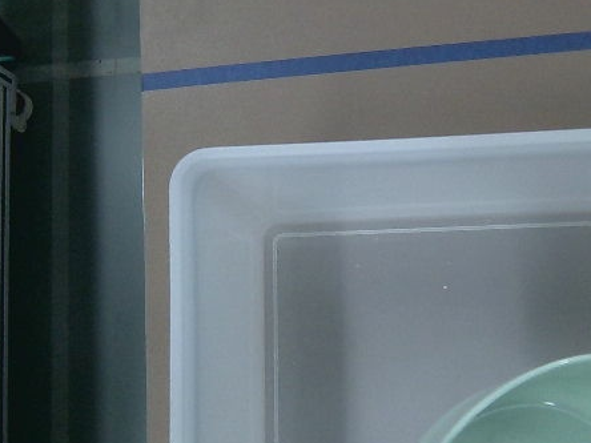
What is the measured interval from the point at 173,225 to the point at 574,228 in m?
0.196

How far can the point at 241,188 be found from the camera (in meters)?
0.276

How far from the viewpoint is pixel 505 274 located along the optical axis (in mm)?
303

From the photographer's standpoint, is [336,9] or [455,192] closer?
[455,192]

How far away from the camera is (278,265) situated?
0.325 metres

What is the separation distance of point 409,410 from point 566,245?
11.4cm

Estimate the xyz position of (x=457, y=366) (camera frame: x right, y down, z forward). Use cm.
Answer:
(8.0, 7.2, 29.9)

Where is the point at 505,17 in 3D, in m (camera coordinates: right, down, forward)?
(0.111, -0.108, 0.329)

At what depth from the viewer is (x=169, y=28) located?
1.190ft

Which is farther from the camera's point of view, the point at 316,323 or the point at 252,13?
the point at 252,13

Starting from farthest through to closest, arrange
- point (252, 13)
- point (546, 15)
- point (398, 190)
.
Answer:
point (252, 13)
point (546, 15)
point (398, 190)

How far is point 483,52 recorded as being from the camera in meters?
0.327

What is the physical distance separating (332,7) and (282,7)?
0.090ft

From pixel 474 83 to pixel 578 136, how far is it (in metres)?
0.115

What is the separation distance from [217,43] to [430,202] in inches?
5.95

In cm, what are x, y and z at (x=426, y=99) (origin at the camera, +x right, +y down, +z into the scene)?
(6.9, -6.5, 32.8)

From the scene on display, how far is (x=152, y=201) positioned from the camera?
346 mm

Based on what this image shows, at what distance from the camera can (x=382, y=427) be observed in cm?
29.9

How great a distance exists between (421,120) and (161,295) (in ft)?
0.544

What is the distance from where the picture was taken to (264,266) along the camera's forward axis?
1.072 feet

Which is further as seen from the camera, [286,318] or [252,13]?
[252,13]

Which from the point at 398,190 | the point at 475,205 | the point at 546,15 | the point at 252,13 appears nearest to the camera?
the point at 398,190

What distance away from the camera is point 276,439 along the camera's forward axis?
0.308 metres
